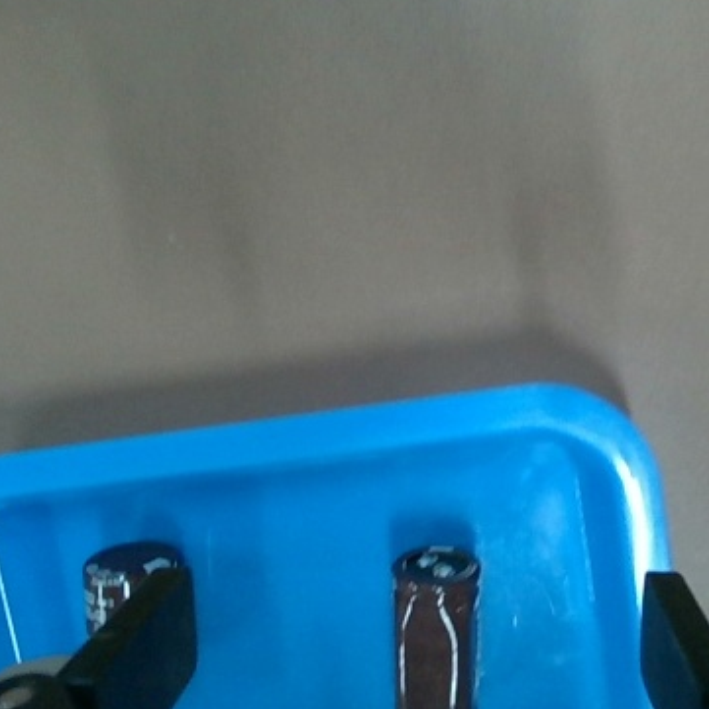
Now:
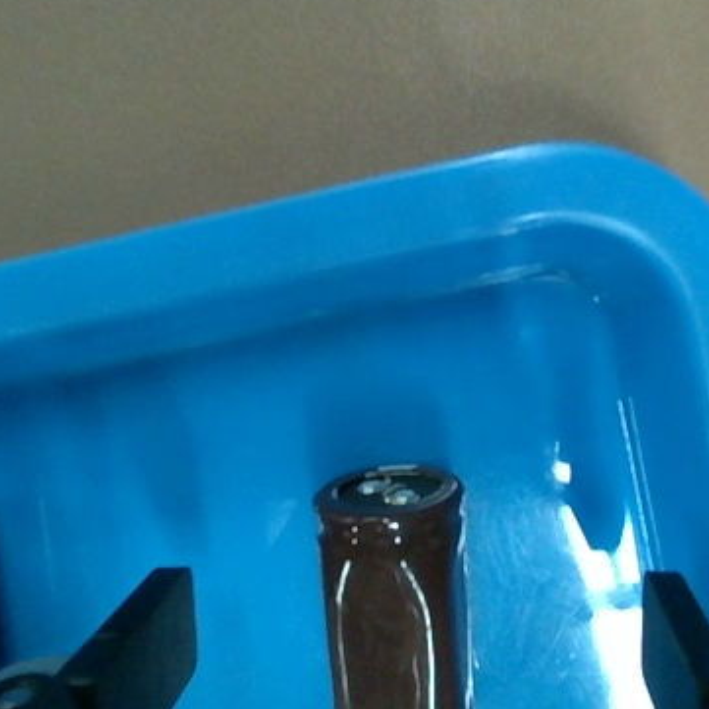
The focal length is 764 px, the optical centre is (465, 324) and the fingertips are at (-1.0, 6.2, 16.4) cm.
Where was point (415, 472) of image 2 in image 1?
[452, 553]
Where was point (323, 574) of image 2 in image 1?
[394, 611]
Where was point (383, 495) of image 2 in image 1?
[433, 569]
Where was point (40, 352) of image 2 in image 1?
[222, 472]
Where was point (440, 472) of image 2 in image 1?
[468, 554]
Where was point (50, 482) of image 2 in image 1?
[225, 538]
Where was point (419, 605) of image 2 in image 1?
[450, 637]
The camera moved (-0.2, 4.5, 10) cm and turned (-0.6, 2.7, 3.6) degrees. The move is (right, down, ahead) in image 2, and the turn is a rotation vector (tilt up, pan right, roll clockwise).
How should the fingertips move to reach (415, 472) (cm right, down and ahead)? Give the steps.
Same point in image 1: (452, 553)
Lens distortion: small
Corrected for the turn = (452, 553) rotated by (0.6, -2.7, -3.6) degrees = (430, 546)
Parallax in y = 546 - 472 = 74 px
Pixels from centre = 546 - 324 = 222 px
Depth = (focal length × move down - pixels from centre × move ahead) / parallax = (764 × 4.5 - 222 × 10) / 74 = (3438 - 2220) / 74 = 1218 / 74 = 16.5 cm
Right of the camera = (x - centre x) × depth / focal length = (415 - 465) × 16.5 / 764 = -1.1 cm
Down from the camera = (y - centre y) × depth / focal length = (472 - 324) × 16.5 / 764 = 3.2 cm
From the fingertips = (right, down, depth) - fingertips = (-1.1, 3.2, 16.5) - (-1.0, 6.2, 16.4) = (-0.1, -3.0, 0.1) cm
Is that point where the fingertips would close? no
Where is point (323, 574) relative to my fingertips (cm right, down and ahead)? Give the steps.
Same point in image 1: (394, 611)
Lens distortion: small
Corrected for the turn = (394, 611) rotated by (0.6, -2.7, -3.6) degrees = (376, 608)
Parallax in x = 376 - 323 = 53 px
Pixels from centre = 376 - 465 = -89 px
Depth = (focal length × move right - pixels from centre × move ahead) / parallax = (764 × (-0.2) - (-89) × 10) / 53 = (-152.8 - (-890)) / 53 = 737.2 / 53 = 13.9 cm
Right of the camera = (x - centre x) × depth / focal length = (323 - 465) × 13.9 / 764 = -2.6 cm
Down from the camera = (y - centre y) × depth / focal length = (574 - 324) × 13.9 / 764 = 4.5 cm
From the fingertips = (right, down, depth) - fingertips = (-2.6, 4.5, 13.9) - (-1.0, 6.2, 16.4) = (-1.6, -1.7, -2.5) cm
Is that point where the fingertips would close? no
